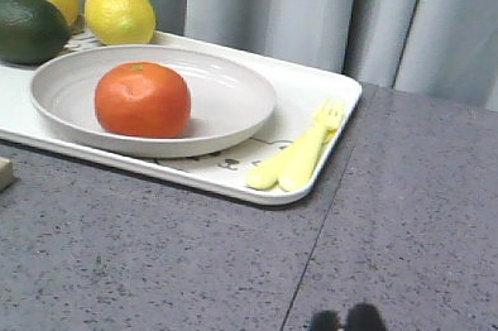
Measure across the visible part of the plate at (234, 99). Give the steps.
Real size ≈ 19.5 cm
Edges: (33, 101), (276, 101)
Apparent size = 276 - 33 = 243 px
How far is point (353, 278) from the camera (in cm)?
39.8
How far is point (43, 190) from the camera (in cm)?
42.7
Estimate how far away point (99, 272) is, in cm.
36.4
